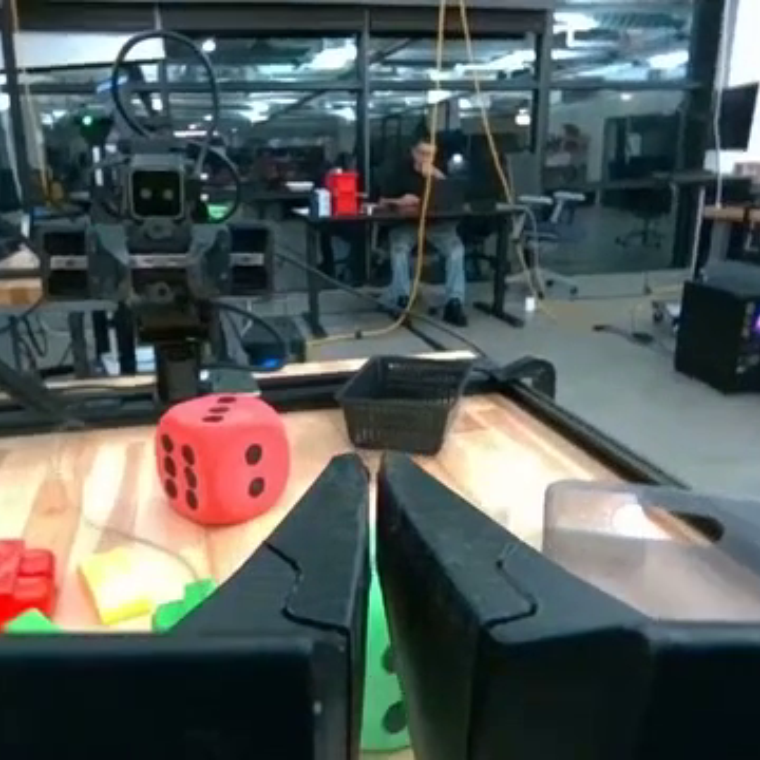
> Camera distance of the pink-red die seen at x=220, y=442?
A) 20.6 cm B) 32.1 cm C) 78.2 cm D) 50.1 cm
D) 50.1 cm
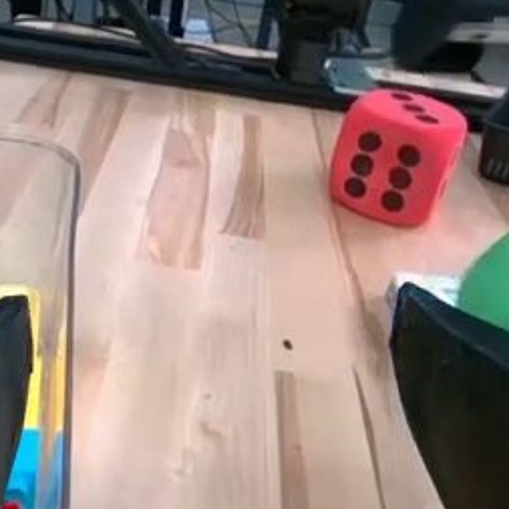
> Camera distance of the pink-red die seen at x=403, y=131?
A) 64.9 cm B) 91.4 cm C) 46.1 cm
C) 46.1 cm
